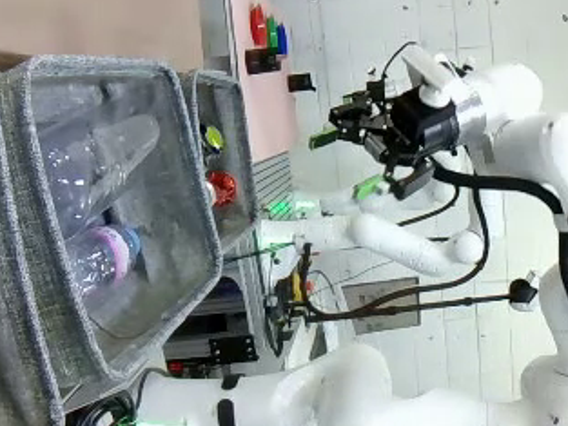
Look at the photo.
Prompt: please estimate depth for the surface at column 53, row 40
Give it in inches.
Response: Measured from the camera, the surface at column 53, row 40 is 23.0 in away.

Prompt: Who's closer to the camera, the surface at column 160, row 102 or the surface at column 302, row 251?
Response: For the surface at column 160, row 102 versus the surface at column 302, row 251, closer to the camera is the surface at column 160, row 102.

Prompt: Checking: how far is the surface at column 66, row 102 from my camera right now, in inches?
Response: The camera depth at the surface at column 66, row 102 is 22.6 in.

Prompt: How far away does the surface at column 391, row 26 sit from the point where this was shot, in inches?
Response: By my estimate, the surface at column 391, row 26 is 134.2 in from the camera.

Prompt: How far from the camera would you say the surface at column 253, row 408 is, in inches?
Response: The surface at column 253, row 408 lies at roughly 36.4 in from the camera.

Prompt: Checking: how far is the surface at column 329, row 6 from my camera right now, in inches?
Response: The image puts the surface at column 329, row 6 at a depth of 135.4 in.

